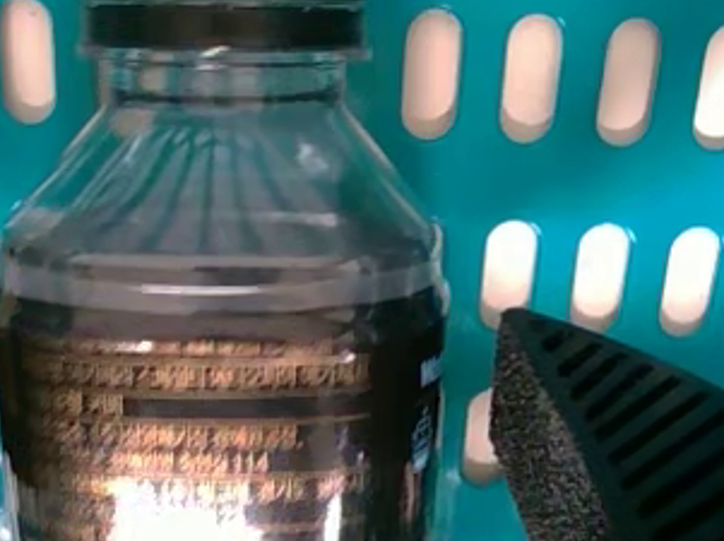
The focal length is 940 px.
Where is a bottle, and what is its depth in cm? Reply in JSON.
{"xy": [217, 299], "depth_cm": 11.7}
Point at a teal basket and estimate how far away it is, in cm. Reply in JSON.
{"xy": [650, 87], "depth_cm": 17.3}
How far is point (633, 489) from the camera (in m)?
0.097
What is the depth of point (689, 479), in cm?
9.7
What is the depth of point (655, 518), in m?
0.092
